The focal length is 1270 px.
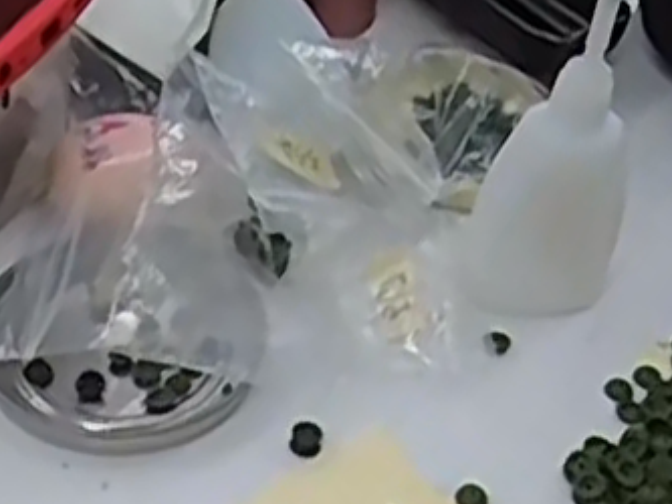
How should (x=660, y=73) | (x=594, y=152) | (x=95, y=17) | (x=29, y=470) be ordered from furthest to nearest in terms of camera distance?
(x=660, y=73) → (x=95, y=17) → (x=594, y=152) → (x=29, y=470)

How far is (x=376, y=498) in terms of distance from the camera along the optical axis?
0.332 m

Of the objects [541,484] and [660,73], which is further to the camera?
[660,73]

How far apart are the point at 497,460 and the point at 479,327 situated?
0.050 meters

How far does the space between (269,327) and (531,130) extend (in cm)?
9.4

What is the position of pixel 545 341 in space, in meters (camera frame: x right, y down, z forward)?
(0.063, 0.027, 0.383)

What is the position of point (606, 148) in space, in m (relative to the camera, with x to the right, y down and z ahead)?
(0.077, -0.029, 0.360)

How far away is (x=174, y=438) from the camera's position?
0.341m

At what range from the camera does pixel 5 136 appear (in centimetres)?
38.3

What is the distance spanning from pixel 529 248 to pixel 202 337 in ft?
0.330

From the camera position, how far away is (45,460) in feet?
1.087

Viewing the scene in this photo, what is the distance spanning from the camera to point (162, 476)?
33.1 cm

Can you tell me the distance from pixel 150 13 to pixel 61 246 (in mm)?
104

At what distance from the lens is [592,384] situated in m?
0.372

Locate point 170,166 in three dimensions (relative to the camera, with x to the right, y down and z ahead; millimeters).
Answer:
(-46, -24, 353)

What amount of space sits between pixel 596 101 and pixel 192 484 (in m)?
0.151

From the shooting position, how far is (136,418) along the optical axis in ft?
1.129

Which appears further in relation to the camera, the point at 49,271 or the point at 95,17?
the point at 95,17

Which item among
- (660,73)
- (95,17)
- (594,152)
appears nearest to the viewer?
(594,152)

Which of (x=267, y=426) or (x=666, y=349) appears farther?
(x=666, y=349)

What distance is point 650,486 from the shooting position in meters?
0.330

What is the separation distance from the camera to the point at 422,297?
38.3cm

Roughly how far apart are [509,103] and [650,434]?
0.495ft
